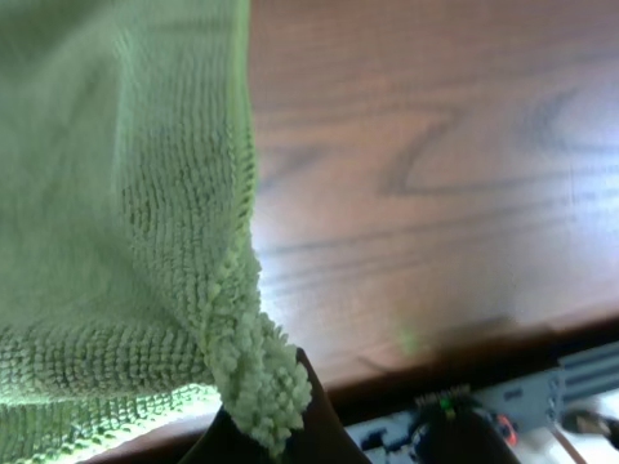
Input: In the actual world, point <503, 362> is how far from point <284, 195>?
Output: 24.3 cm
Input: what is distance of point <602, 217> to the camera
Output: 31.4 cm
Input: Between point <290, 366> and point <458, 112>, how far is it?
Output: 21.4 cm
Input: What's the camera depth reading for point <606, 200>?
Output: 30.7 cm
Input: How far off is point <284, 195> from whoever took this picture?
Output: 24.5 cm
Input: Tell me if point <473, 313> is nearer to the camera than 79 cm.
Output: yes
